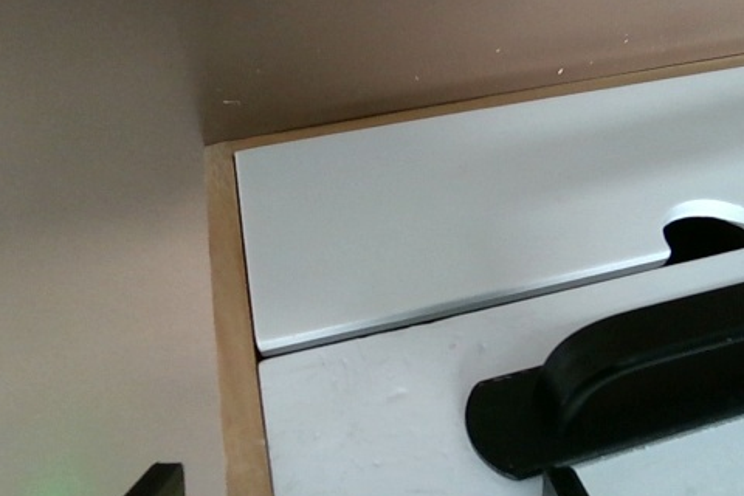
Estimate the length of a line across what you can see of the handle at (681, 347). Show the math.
Physical size: about 3.5 cm
Opposite edges: (668, 301), (704, 424)
Apparent size = sqrt((704 - 668)^2 + (424 - 301)^2) = 128 px
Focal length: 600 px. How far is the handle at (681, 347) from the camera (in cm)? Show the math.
Depth = focal length * physical size / apparent size = 600 * 3.5 / 128 = 16.4 cm
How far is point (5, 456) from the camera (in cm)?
36.8
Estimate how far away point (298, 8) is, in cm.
22.4
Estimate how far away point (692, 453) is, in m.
0.164
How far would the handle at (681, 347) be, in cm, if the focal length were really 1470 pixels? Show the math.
Depth = focal length * physical size / apparent size = 1470 * 3.5 / 128 = 40.2 cm
